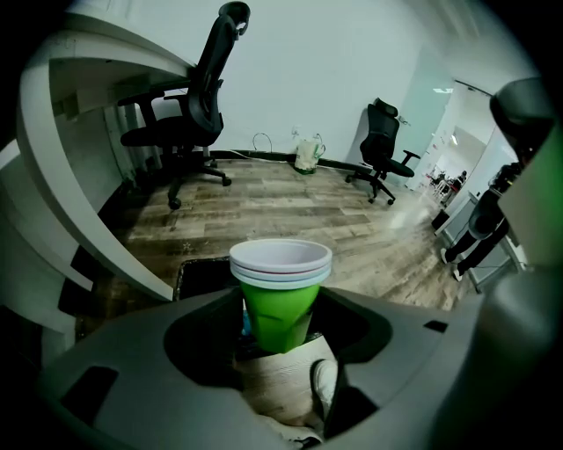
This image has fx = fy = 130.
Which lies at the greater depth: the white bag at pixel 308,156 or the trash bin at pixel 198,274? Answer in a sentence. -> As for the white bag at pixel 308,156 and the trash bin at pixel 198,274, the farther away is the white bag.
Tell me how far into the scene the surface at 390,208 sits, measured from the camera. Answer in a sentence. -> The surface at 390,208 has a depth from the camera of 48.5 inches.
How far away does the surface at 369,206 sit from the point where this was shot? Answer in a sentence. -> In camera coordinates, the surface at 369,206 has a depth of 44.8 inches.
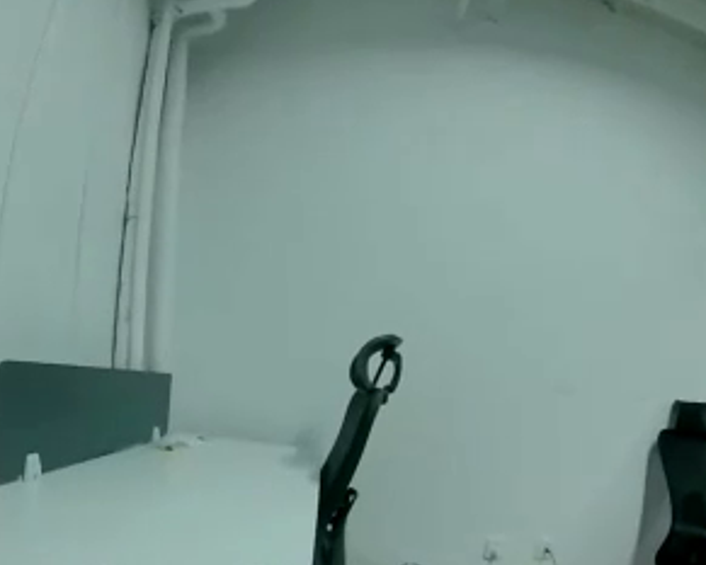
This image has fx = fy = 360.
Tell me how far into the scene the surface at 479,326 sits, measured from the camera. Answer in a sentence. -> The surface at 479,326 has a depth from the camera of 63.1 inches.
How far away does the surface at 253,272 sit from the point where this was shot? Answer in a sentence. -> In camera coordinates, the surface at 253,272 has a depth of 59.8 inches.
